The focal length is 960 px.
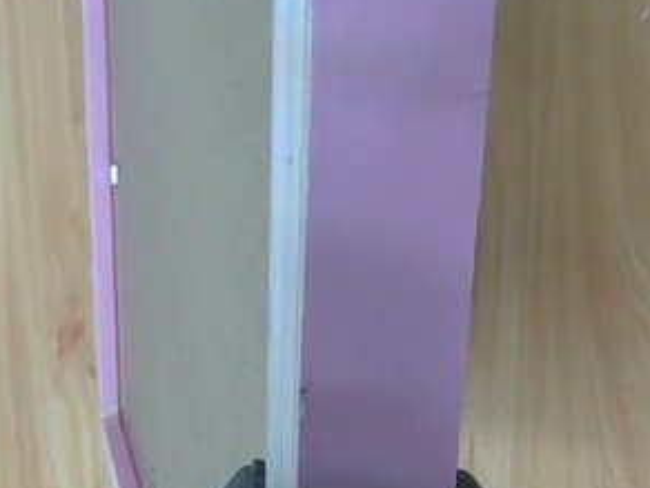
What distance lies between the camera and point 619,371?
343 millimetres

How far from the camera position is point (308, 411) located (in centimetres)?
10.5

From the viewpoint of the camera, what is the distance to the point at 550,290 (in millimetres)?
352

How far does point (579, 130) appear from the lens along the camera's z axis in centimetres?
33.6

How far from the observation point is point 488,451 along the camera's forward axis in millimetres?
375

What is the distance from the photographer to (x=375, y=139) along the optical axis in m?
0.100

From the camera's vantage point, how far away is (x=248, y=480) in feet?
0.423

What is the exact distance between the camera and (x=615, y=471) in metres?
0.350

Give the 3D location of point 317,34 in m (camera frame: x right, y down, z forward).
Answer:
(-0.001, -0.020, 0.097)

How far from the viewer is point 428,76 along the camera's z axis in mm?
99

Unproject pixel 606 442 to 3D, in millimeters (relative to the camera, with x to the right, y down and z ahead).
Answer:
(106, 74, 350)

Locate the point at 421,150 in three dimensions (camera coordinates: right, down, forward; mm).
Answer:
(10, -9, 101)
